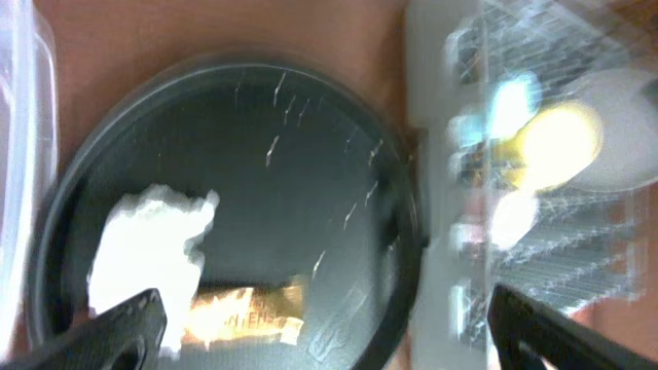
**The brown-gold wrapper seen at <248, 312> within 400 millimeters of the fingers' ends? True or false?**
True.

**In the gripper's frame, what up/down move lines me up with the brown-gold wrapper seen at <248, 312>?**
Down 148 millimeters.

